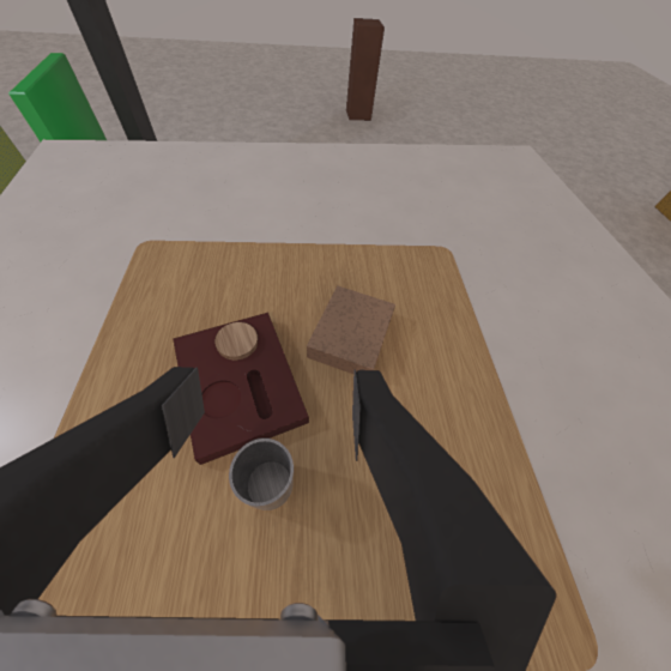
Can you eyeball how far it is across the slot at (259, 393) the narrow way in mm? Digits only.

12

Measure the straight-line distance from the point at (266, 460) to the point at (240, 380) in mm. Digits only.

73

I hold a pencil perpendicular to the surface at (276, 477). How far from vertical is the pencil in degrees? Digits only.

0

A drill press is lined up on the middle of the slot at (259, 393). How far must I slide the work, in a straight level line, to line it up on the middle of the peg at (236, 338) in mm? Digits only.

58

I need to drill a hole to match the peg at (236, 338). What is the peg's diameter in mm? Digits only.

38

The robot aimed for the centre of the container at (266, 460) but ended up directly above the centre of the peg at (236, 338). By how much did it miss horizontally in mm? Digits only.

129

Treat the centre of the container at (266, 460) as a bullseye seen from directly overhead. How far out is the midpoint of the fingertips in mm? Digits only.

19

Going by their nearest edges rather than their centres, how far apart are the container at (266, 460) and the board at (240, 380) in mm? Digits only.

16

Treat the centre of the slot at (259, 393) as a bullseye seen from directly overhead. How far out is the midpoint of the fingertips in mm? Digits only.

73

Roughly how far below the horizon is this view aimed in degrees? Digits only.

56

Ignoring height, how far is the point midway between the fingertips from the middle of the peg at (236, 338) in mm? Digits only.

131

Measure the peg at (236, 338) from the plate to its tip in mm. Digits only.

6

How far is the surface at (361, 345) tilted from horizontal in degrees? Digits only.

0

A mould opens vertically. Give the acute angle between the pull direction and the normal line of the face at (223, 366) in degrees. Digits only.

0

